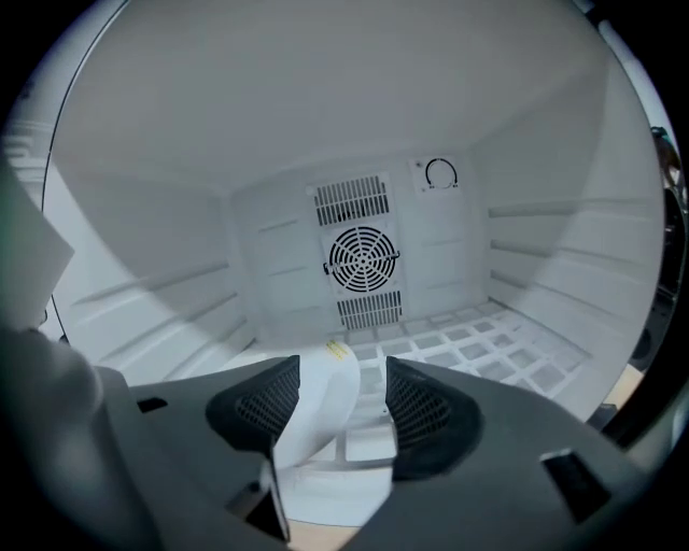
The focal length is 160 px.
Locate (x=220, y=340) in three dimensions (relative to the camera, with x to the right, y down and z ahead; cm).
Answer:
(-14.4, 7.3, 15.7)

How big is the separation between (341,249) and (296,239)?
0.060m

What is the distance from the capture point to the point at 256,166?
151mm

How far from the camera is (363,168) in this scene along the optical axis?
0.174 metres

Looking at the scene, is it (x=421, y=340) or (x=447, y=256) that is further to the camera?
(x=447, y=256)

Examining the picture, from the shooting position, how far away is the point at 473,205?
0.169 metres

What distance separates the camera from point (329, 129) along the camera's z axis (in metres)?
0.122

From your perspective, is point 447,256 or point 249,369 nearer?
point 249,369

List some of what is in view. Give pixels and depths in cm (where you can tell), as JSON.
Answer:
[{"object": "fan grille", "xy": [362, 260], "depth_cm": 19.8}, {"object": "yellow tag", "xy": [337, 350]}]

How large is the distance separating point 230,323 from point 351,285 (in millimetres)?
164

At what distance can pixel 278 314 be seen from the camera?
0.227 m

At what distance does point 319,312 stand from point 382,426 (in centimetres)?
16.1

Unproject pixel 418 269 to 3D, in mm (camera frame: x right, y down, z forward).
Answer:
(97, -11, 200)

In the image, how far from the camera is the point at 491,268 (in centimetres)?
17.3

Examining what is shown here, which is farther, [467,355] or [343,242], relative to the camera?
[343,242]

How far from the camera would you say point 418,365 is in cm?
7.6

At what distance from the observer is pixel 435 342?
0.150 m

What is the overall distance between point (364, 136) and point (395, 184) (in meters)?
0.066
